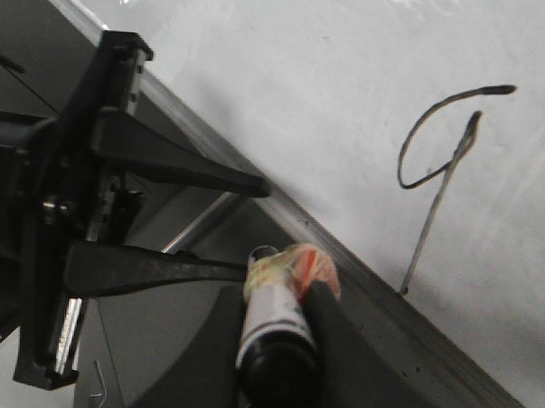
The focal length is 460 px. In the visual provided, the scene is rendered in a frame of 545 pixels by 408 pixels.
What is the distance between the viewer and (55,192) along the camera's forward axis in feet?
0.632

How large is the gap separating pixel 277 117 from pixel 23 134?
13.2 cm

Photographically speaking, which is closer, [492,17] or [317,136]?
[492,17]

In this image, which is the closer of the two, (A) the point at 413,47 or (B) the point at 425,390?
(A) the point at 413,47

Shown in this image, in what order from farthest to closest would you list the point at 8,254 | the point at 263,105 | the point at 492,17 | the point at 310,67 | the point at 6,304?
the point at 6,304 > the point at 263,105 > the point at 310,67 > the point at 8,254 > the point at 492,17

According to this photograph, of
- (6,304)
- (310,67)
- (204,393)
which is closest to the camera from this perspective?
(204,393)

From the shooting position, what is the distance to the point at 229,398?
2.68 inches

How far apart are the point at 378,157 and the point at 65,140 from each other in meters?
0.139

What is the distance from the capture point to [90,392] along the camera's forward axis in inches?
17.81

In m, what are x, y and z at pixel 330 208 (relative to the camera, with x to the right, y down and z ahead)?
(0.032, 0.002, 0.251)

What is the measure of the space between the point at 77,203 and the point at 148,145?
0.040 m

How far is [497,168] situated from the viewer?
0.587 ft

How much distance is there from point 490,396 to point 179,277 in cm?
14.0

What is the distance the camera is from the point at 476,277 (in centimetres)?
19.5

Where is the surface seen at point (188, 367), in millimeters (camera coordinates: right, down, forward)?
(-14, 27, 77)

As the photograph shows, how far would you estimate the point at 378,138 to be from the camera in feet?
0.709

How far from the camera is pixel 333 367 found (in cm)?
7.5

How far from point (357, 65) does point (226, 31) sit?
10.7cm

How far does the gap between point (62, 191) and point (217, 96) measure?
0.144m

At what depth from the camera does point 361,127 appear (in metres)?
0.222

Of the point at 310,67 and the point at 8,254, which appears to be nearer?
the point at 8,254

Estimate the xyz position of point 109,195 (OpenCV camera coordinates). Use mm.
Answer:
(-75, -4, 213)

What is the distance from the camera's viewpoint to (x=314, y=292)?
0.106 metres
